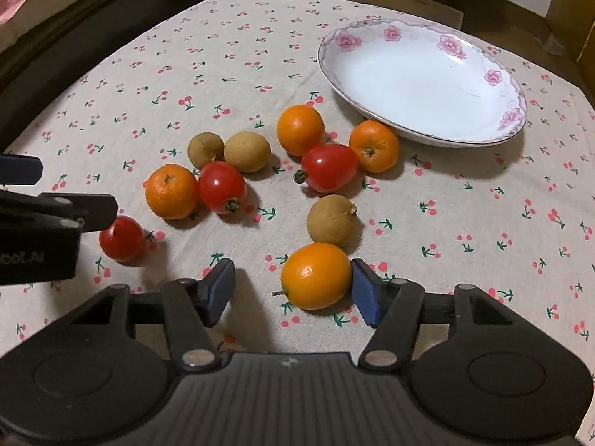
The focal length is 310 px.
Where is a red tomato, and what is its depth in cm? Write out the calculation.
Location: (222, 187)
Edge pixels: (209, 207), (233, 166)
Span in the image = sqrt((233 - 209)**2 + (207 - 166)**2) = 48 px
Physical span ~ 2.8 cm
Depth = focal length * physical span / span in the image = 310 * 2.8 / 48 = 18.1 cm
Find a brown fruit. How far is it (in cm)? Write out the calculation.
Location: (206, 146)
Edge pixels: (188, 156), (222, 141)
Span in the image = sqrt((222 - 188)**2 + (156 - 141)**2) = 37 px
Physical span ~ 2.5 cm
Depth = focal length * physical span / span in the image = 310 * 2.5 / 37 = 20.9 cm
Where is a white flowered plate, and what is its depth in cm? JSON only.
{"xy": [414, 76], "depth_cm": 25.8}
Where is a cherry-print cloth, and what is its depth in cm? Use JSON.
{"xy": [518, 219], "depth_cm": 17.7}
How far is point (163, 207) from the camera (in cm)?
17.3
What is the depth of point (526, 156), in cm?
20.7
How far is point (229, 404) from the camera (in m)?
0.044
